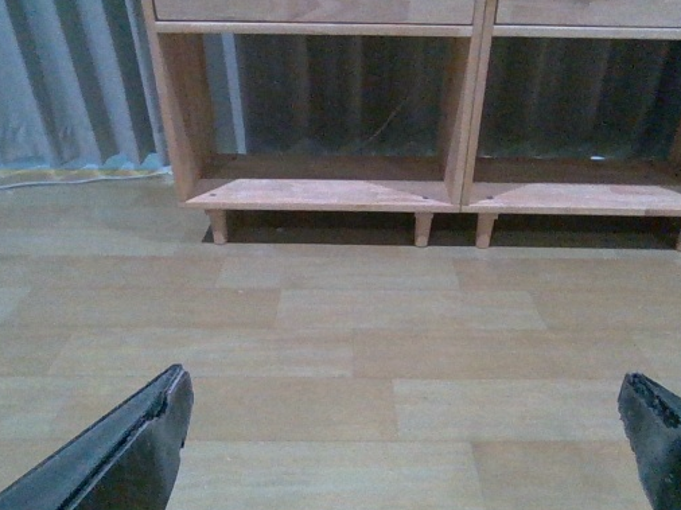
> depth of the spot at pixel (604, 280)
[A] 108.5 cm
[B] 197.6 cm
A
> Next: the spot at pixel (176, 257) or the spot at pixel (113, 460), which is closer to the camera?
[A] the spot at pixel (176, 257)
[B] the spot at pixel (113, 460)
B
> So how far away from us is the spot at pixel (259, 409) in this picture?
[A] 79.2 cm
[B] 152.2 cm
A
